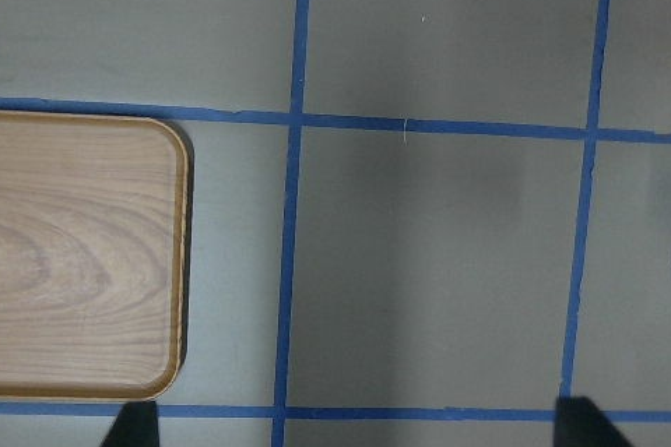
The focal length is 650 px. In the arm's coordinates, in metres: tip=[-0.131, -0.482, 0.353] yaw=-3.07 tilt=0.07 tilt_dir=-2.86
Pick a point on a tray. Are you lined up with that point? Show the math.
Tray: at (20, 236)
Going straight down, the gripper lands at: (285, 214)
Error right in the image: about -0.206 m
Error up in the image: about -0.012 m
Image right, in the arm's axes = (cos(yaw), sin(yaw)) = (cos(-3.07), sin(-3.07)) = (-0.997, -0.072)
Image up, in the arm's axes = (-sin(yaw), cos(yaw)) = (0.072, -0.997)
Move = error right * image right + error up * image up = -0.206 * (-0.997, -0.072) + (-0.012) * (0.072, -0.997) = (0.205, 0.027) m
Target = tip + move = (-0.131, -0.482) + (0.205, 0.027) = (0.074, -0.455) m
Distance to move = sqrt(0.205^2 + 0.027^2) = 0.207 m
Lined up (within 0.02 m)? 0.207 >= 0.02, so no
